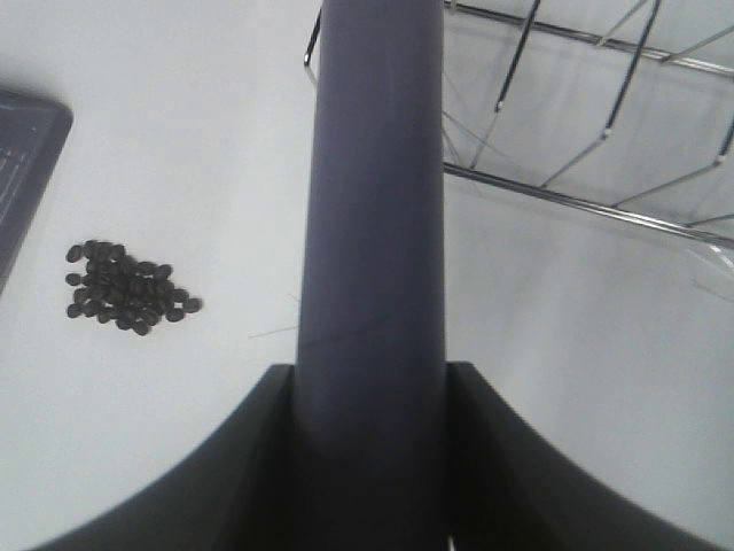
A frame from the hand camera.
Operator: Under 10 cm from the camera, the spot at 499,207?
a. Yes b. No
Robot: b
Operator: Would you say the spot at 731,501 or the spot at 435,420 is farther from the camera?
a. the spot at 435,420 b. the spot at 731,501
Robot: b
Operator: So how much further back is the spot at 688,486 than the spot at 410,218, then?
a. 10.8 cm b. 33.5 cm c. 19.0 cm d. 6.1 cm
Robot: c
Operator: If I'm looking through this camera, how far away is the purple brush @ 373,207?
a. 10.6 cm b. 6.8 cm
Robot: a
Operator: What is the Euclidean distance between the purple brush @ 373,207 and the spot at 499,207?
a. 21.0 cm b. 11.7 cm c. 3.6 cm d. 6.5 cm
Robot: a
